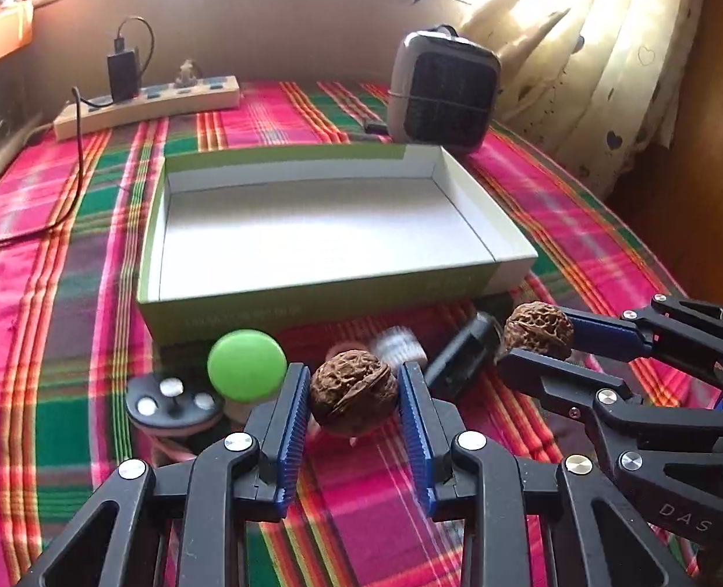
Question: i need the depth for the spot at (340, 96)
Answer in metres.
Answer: The depth is 0.474 metres.

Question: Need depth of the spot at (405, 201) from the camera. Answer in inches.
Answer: It's 11.4 inches away.

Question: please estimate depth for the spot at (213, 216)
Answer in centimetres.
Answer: Estimated at 23.9 centimetres.

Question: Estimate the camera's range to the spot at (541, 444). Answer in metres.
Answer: Looks like 0.169 metres.

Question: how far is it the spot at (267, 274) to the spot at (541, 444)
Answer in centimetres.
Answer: The distance is about 18.9 centimetres.

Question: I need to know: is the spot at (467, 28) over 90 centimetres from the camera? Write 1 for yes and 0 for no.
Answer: 0

